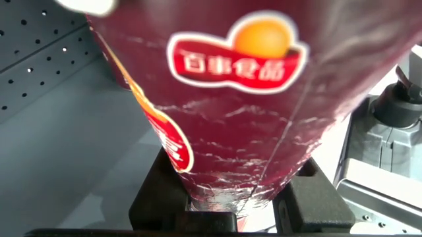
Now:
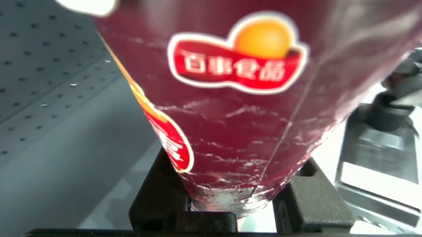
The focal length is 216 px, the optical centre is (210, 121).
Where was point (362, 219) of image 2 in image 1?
[365, 218]
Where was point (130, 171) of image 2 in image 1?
[121, 161]
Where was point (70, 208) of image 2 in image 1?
[51, 201]
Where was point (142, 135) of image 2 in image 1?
[136, 120]
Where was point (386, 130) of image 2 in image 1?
[396, 125]
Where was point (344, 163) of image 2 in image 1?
[350, 160]
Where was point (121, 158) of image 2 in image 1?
[112, 146]
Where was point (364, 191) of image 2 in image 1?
[369, 189]
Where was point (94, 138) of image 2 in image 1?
[81, 121]
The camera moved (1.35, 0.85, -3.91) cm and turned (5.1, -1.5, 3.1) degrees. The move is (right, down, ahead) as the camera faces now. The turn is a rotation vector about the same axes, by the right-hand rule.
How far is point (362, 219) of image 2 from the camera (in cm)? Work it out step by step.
Match in image 1: (365, 218)
Lens distortion: small
With the camera's turn undone = (365, 218) rotated by (-5.1, 1.5, -3.1) degrees = (387, 235)
Shift in x = 387 - 362 = 25 px
Pixels from centre = 387 - 210 = 177 px
Depth = (focal length * move right - pixels from centre * move ahead) / shift = (216 * 1.35 - 177 * (-3.91)) / 25 = (291.6 - (-692.07)) / 25 = 983.67 / 25 = 39.3 cm
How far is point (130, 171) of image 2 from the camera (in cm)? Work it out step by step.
Match in image 1: (121, 161)
Lens distortion: small
With the camera's turn undone = (121, 161) rotated by (-5.1, 1.5, -3.1) degrees = (129, 185)
Shift in y = 185 - 171 = 14 px
Pixels from centre = 185 - 121 = 64 px
Depth = (focal length * move down - pixels from centre * move ahead) / shift = (216 * 0.85 - 64 * (-3.91)) / 14 = (183.6 - (-250.24)) / 14 = 433.84 / 14 = 31.0 cm
